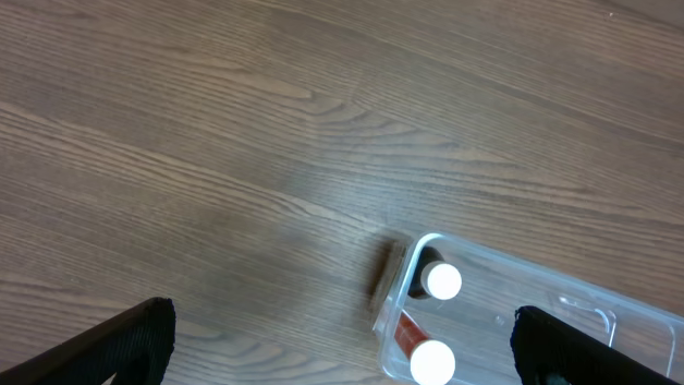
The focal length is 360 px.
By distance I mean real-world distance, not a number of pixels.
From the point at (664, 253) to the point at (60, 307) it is 28.1 in.
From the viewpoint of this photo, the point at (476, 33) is 17.5 in away.
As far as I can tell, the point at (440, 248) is 16.3 in from the camera.
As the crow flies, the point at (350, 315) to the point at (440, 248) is 5.1 in.
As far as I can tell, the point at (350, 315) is 15.6 in from the camera.
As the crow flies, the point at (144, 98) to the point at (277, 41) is 6.3 in.
